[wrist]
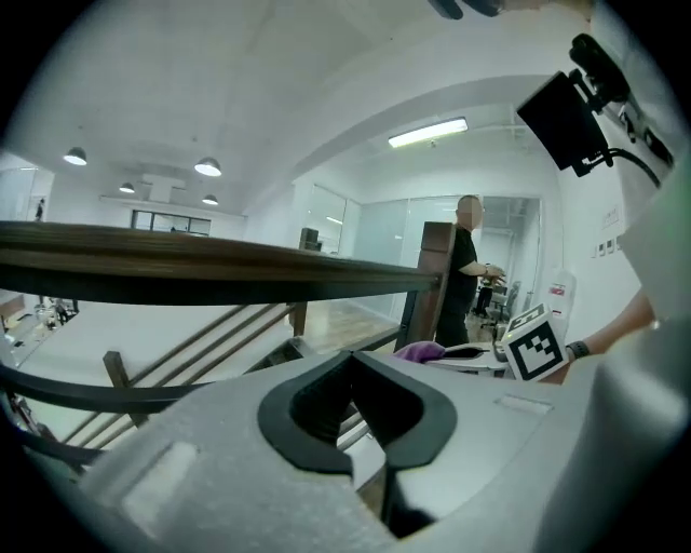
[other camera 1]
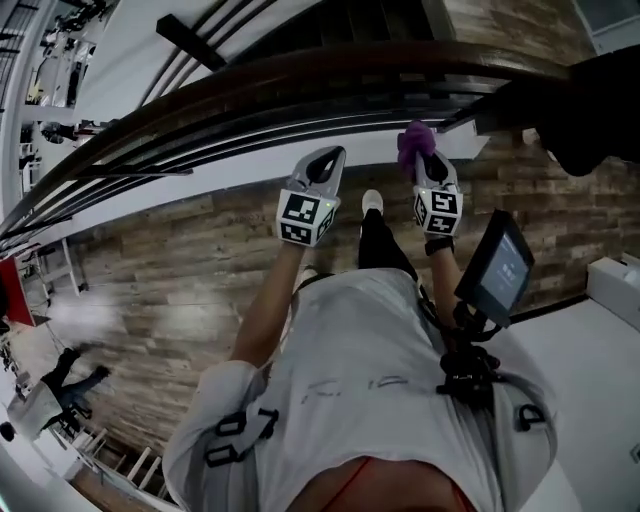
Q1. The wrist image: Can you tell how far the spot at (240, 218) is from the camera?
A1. 598 cm

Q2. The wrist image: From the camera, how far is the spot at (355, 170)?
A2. 339 cm

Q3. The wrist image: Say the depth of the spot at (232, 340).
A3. 137 cm

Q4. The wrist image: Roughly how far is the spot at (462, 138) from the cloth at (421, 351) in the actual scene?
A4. 349 cm

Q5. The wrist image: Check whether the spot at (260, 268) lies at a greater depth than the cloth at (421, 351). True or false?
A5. False

